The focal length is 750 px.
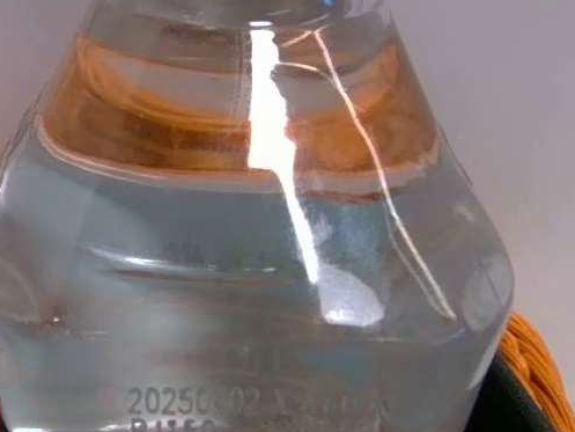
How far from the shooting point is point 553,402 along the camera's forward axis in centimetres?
19.6

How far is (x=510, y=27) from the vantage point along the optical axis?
179 mm

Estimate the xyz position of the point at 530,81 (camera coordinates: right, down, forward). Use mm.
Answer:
(54, -30, 188)

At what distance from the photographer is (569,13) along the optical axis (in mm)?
177

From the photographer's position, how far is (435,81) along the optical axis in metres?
0.177

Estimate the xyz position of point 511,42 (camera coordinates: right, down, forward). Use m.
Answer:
(0.048, -0.038, 0.181)

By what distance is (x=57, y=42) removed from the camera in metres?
0.177

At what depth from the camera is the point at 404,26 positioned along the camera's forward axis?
0.546 ft

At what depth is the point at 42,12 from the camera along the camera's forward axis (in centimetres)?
17.5

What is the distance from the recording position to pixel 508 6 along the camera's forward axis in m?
0.176

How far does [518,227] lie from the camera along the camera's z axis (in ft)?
0.722
